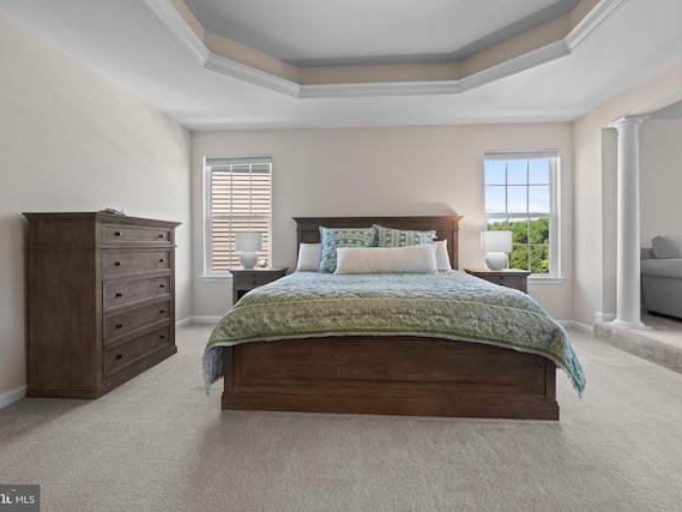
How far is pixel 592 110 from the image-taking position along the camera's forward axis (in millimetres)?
4153

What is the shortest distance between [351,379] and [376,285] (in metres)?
0.63

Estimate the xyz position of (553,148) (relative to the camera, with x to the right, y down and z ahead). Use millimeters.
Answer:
(2557, -1300, 4571)

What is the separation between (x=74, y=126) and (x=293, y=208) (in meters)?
2.38

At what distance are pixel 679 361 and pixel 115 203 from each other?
485cm

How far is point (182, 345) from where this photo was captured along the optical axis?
376 cm

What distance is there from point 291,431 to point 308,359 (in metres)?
0.40

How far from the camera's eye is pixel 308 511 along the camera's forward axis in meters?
1.39

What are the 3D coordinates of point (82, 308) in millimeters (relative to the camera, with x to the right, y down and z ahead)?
(-1675, 341, 2448)

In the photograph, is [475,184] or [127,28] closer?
[127,28]

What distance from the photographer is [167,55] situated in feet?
9.52

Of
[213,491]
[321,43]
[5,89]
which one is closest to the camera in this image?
[213,491]

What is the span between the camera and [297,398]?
222 cm

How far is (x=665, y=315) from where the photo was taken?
4.16 meters

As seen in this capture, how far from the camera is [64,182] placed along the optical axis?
285 centimetres

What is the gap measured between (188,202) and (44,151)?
213 cm

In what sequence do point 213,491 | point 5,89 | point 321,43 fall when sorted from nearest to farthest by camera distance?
point 213,491, point 5,89, point 321,43

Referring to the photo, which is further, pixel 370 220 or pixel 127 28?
pixel 370 220

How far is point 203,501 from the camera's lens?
144 centimetres

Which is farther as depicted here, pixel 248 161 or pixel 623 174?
pixel 248 161

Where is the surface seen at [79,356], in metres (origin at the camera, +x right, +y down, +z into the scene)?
(-1.69, 0.65, 2.45)

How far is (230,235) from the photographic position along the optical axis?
493cm

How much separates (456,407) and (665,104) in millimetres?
3313
